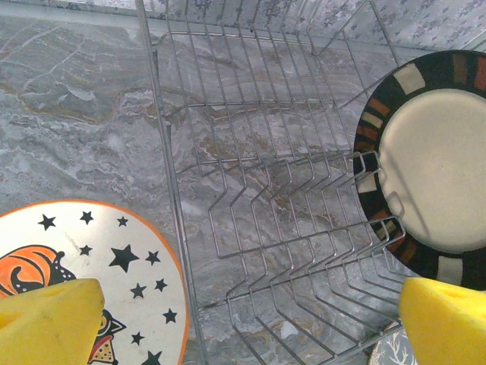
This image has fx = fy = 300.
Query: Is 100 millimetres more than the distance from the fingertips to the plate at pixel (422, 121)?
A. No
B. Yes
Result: A
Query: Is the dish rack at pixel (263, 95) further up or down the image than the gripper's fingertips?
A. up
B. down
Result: A
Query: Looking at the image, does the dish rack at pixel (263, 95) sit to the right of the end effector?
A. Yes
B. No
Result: A
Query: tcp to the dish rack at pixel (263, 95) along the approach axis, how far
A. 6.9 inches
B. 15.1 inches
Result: B
